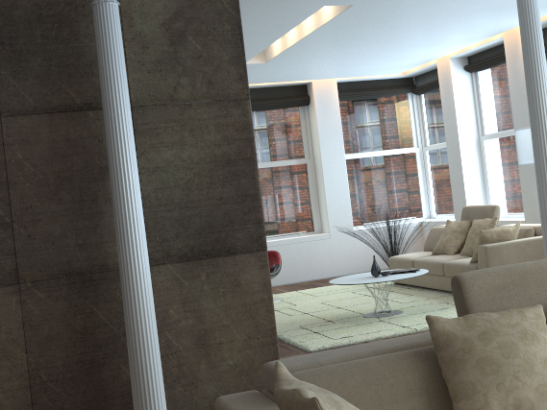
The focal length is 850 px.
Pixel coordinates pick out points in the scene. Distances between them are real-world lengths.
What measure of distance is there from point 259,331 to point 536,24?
114 inches

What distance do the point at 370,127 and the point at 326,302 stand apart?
14.2ft

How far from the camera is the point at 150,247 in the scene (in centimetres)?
543

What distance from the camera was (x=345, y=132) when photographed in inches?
529

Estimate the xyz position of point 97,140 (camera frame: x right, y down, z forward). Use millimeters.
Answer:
(-1083, -400, 5354)

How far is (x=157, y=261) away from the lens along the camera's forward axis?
214 inches

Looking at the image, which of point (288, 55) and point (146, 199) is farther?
point (288, 55)

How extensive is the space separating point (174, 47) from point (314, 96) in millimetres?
7559

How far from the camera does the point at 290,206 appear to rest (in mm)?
13122

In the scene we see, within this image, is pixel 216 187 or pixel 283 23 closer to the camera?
pixel 216 187

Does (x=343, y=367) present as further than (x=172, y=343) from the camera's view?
No

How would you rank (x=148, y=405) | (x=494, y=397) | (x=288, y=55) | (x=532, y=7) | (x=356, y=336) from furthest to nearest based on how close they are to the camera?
(x=288, y=55)
(x=356, y=336)
(x=532, y=7)
(x=148, y=405)
(x=494, y=397)

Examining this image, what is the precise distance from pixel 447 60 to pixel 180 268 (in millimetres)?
7542

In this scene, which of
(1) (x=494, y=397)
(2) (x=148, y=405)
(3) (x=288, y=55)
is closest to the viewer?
(1) (x=494, y=397)

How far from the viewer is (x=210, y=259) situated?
18.1ft

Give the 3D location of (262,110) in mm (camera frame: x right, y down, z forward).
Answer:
(-159, -1445, 13075)

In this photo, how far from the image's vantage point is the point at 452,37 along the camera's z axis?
10116 millimetres

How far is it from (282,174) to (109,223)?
784 centimetres

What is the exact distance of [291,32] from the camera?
9.48 meters

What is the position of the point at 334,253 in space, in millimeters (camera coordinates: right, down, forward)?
(923, 744, 12954)

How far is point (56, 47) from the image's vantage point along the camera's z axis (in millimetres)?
5295

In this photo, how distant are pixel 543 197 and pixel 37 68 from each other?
350 cm

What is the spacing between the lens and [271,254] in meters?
11.2
